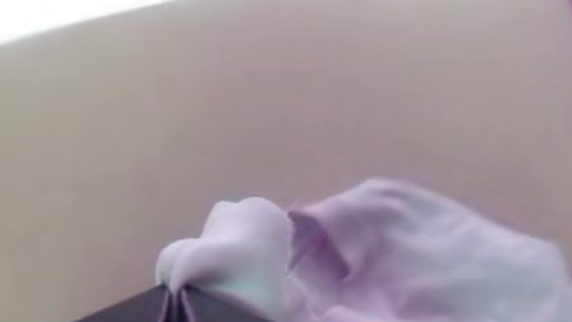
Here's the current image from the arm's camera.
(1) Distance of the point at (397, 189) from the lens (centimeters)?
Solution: 29.3 centimeters
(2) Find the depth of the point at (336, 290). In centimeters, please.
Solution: 27.1 centimeters
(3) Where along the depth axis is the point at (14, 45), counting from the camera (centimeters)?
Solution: 29.5 centimeters
